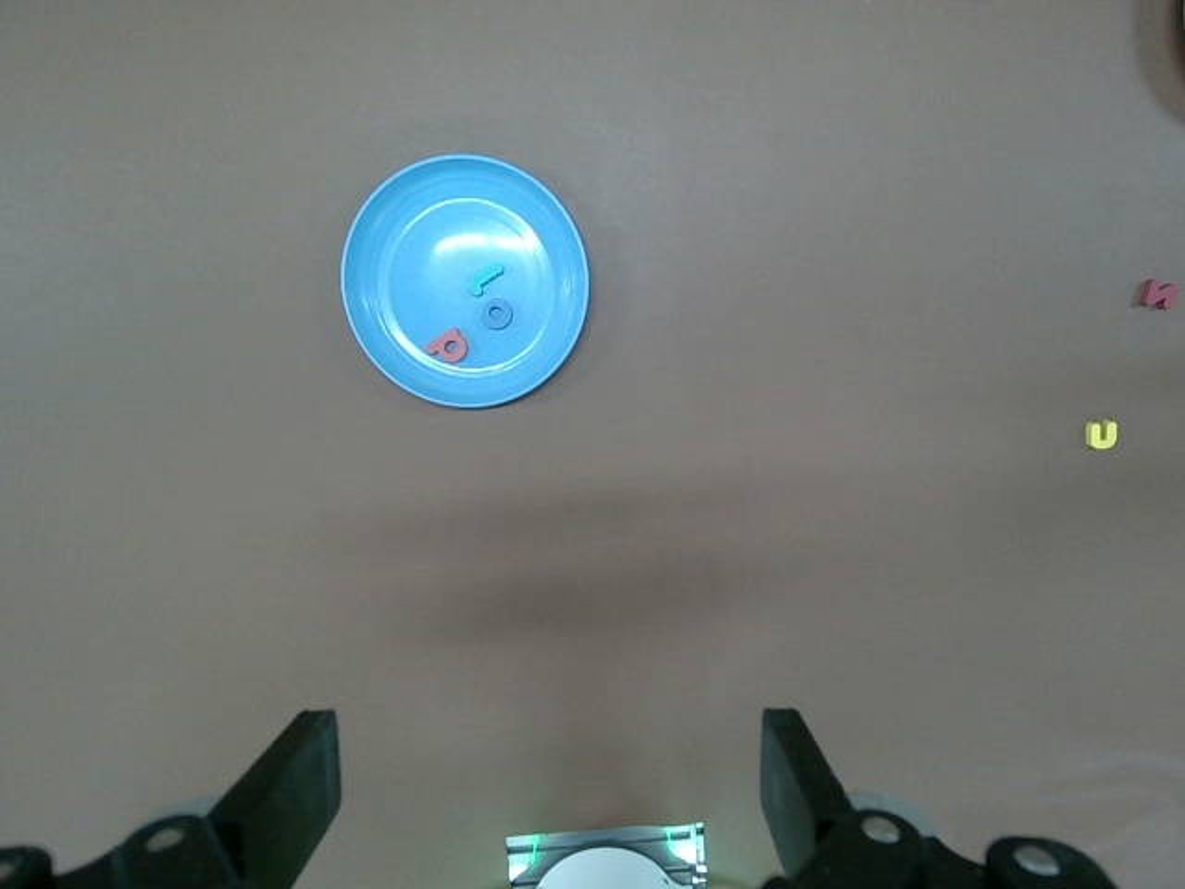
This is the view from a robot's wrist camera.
Determine whether the blue plate is narrower than 10 cm. Reply YES or NO.
NO.
